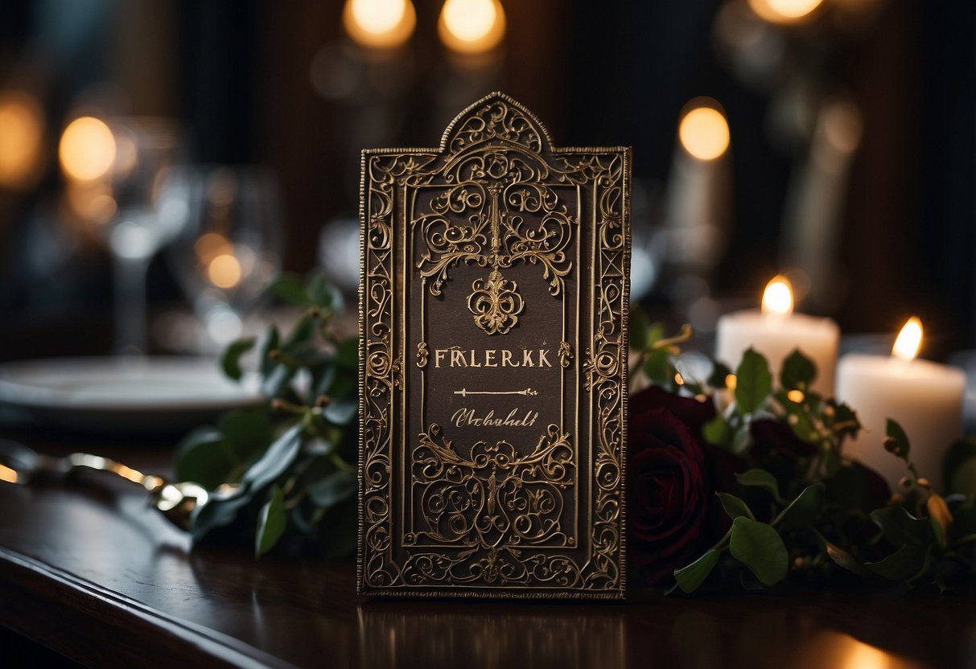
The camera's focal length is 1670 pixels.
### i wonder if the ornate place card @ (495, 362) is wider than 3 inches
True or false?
True

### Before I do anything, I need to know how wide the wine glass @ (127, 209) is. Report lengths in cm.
Around 8.8 centimeters

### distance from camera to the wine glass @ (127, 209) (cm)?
Around 139.1 centimeters

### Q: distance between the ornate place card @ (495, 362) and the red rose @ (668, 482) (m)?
Around 0.080 meters

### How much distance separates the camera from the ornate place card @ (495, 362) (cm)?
Around 62.9 centimeters

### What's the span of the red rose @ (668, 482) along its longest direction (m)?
Around 0.069 meters

